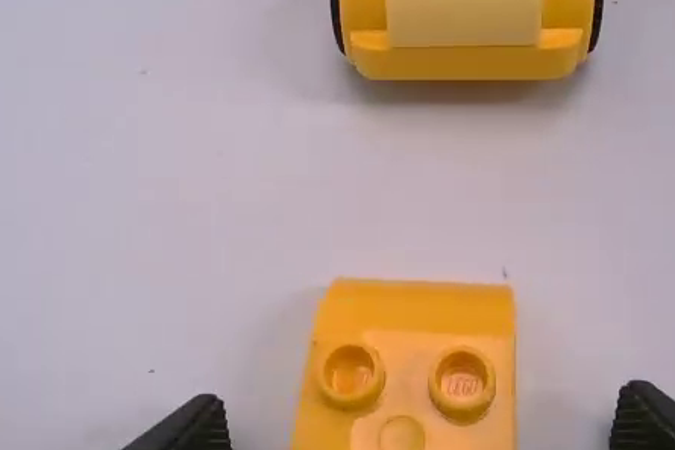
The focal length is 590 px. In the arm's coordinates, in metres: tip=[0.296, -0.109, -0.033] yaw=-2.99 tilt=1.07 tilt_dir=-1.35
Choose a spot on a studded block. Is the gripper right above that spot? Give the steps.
Studded block: at (408, 421)
Where the gripper would land: (421, 421)
Offset right in the picture ≈ 0.001 m
Offset up in the picture ≈ -0.003 m
Picture right, in the arm's axes = (cos(yaw), sin(yaw)) = (cos(-2.99), sin(-2.99)) = (-0.989, -0.151)
Picture up, in the arm's axes = (-sin(yaw), cos(yaw)) = (0.151, -0.989)
Move = offset right * picture right + offset up * picture up = 0.001 * (-0.989, -0.151) + (-0.003) * (0.151, -0.989) = (-0.001, 0.003) m
Target = tip + move = (0.296, -0.109) + (-0.001, 0.003) = (0.295, -0.106) m
Length of the move = sqrt((-0.001)^2 + 0.003^2) = 0.003 m
Lined up (within 0.02 m)? 0.003 < 0.02, so yes
